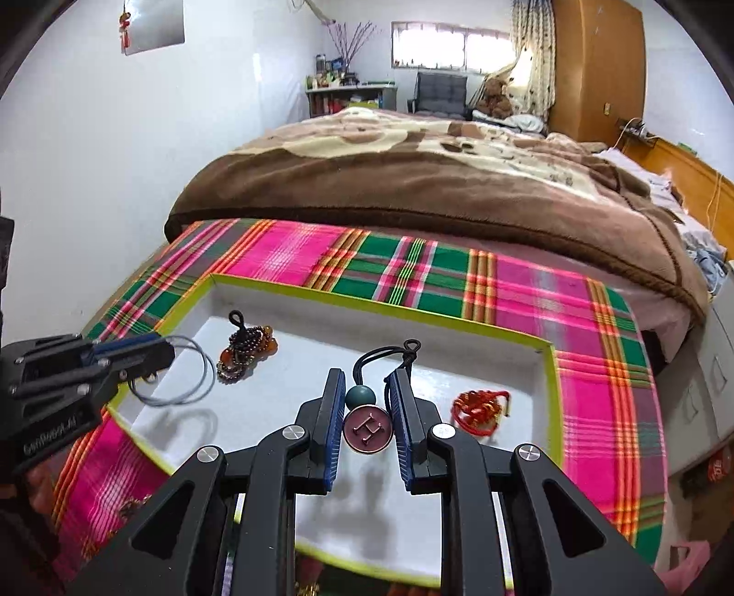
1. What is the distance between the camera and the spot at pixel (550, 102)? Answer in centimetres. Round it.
157
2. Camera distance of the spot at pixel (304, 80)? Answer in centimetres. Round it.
188
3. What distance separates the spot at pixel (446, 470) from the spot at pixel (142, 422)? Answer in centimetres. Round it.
22
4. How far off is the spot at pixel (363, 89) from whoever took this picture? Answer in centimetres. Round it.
198
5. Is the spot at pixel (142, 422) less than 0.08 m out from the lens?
No.
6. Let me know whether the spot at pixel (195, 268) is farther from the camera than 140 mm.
Yes.
